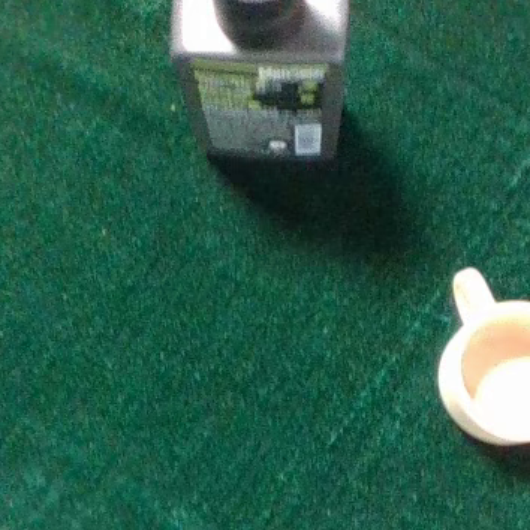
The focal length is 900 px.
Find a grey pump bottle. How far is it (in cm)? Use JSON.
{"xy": [259, 60], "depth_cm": 32.1}
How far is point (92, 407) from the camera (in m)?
0.397
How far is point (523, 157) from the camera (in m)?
0.420
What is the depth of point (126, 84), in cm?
42.4
